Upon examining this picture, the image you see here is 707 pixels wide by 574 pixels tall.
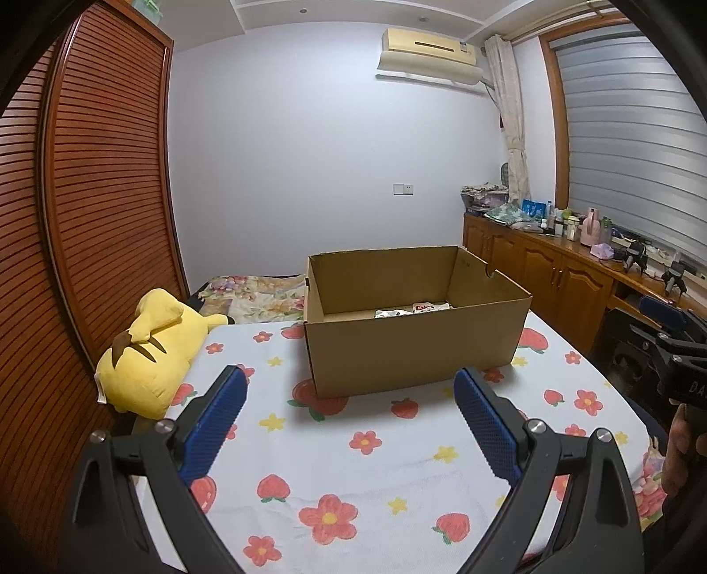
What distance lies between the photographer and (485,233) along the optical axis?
196.2 cm

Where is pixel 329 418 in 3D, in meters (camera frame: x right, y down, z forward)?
(-0.028, 0.155, 0.310)

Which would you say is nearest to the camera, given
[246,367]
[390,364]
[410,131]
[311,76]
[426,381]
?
[390,364]

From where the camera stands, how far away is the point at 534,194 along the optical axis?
5.675ft

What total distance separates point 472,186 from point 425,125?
2.162 feet

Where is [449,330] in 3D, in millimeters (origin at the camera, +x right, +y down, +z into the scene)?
(117, 45, 311)

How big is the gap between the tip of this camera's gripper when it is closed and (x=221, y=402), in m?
0.065

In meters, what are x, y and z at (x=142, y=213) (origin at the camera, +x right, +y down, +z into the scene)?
(-0.825, -0.314, 0.799)

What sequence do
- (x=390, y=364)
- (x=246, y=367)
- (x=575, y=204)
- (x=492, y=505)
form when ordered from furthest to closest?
(x=575, y=204) > (x=246, y=367) > (x=390, y=364) > (x=492, y=505)

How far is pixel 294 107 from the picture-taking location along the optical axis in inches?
67.01

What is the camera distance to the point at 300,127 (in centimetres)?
177.9

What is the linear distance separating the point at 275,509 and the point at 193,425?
21.4cm

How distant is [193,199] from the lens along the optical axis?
1.862 meters

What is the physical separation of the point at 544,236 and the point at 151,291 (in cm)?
198.8

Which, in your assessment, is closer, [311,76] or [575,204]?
[575,204]

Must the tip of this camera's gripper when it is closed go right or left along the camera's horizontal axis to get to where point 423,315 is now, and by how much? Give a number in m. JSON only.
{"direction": "right", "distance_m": 0.080}

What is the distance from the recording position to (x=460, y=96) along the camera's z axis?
1784mm

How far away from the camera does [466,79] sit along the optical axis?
1.620m

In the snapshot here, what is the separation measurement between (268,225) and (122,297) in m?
1.501

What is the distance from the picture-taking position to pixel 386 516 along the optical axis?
0.190 metres

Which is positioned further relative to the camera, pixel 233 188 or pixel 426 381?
pixel 233 188

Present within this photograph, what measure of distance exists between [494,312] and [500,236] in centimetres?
177.7

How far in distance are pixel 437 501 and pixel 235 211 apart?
2.217 metres

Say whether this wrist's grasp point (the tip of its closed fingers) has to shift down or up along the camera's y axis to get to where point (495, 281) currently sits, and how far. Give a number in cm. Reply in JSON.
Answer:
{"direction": "up", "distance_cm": 5.5}

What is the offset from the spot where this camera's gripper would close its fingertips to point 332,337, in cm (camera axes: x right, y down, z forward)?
(-2.1, 1.3, 16.2)

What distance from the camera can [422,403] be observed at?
0.323 meters
